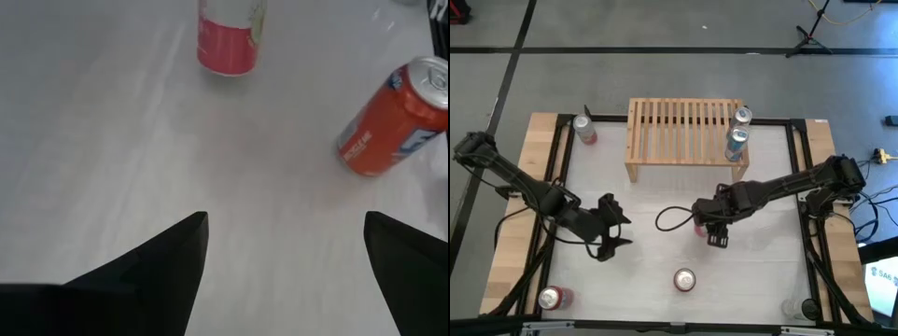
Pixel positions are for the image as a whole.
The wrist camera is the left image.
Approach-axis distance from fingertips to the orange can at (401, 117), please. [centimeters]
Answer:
14.8 cm
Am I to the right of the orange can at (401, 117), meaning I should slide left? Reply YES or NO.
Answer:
NO
